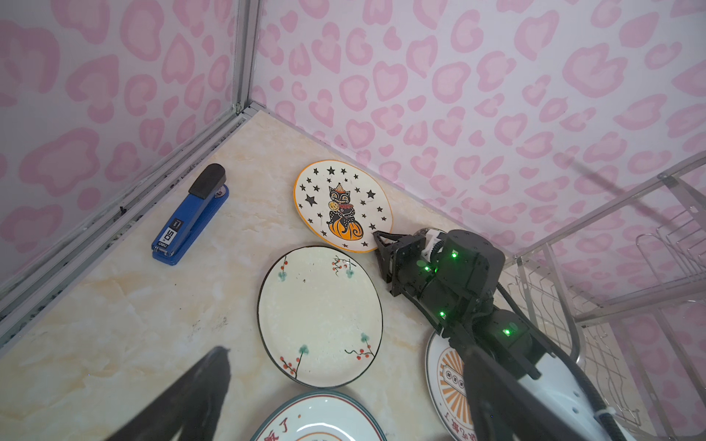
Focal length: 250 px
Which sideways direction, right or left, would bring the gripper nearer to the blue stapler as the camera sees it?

left

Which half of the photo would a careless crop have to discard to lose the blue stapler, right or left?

left

